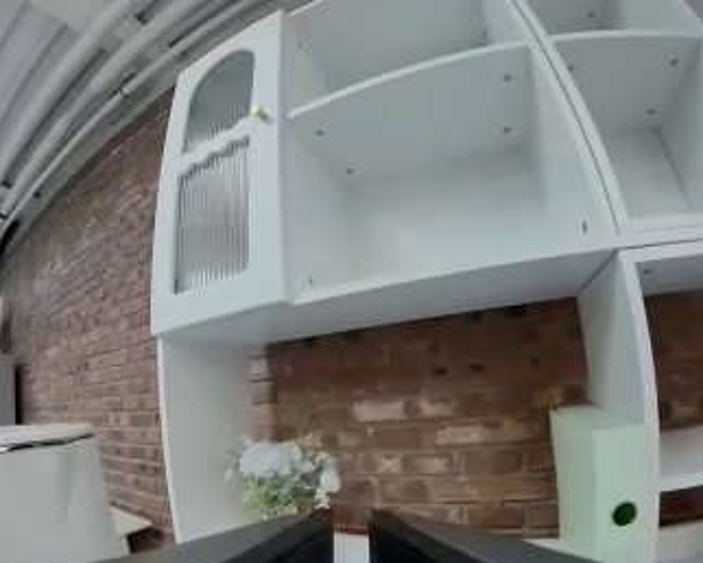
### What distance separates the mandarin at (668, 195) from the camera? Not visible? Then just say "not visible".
not visible

